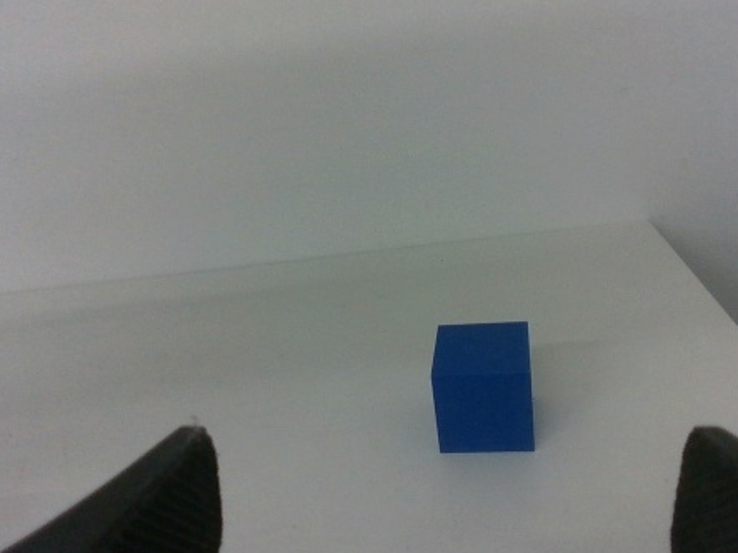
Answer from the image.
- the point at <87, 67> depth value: 57.6 cm.
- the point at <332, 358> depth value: 49.7 cm.
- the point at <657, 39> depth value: 56.4 cm.
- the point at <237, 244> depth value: 64.2 cm.
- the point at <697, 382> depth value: 42.0 cm.
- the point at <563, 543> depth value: 32.7 cm.
